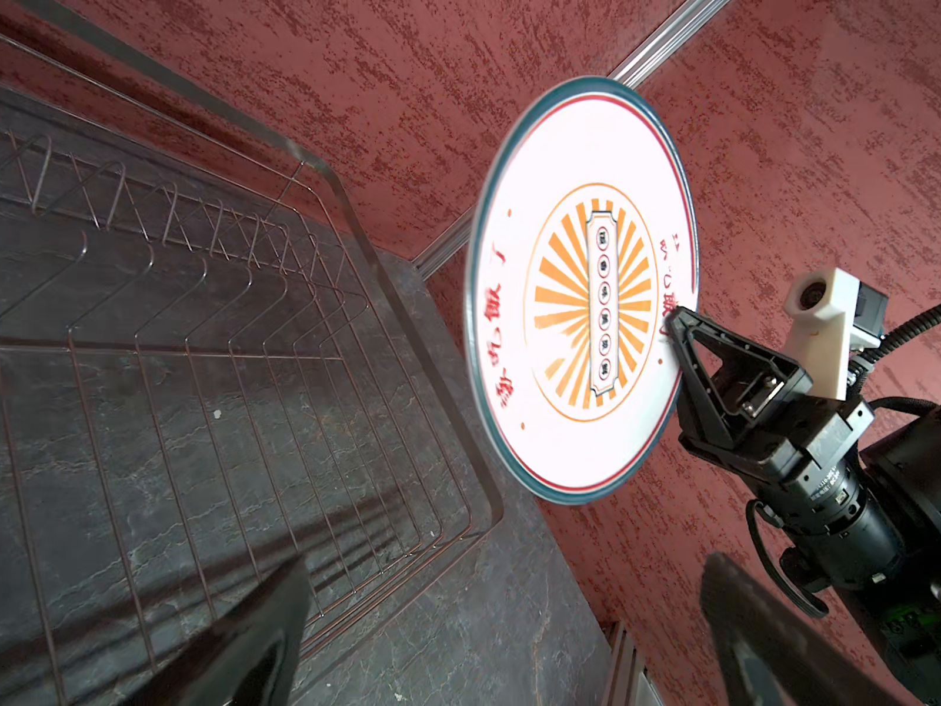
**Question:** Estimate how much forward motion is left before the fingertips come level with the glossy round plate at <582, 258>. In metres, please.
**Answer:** 0.122

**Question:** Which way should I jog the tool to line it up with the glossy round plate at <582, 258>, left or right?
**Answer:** right

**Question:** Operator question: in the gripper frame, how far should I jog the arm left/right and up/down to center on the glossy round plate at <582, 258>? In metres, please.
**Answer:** right: 0.036 and up: 0.040

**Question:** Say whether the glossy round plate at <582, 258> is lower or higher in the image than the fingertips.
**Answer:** higher

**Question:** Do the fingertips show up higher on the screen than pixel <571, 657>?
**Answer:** yes

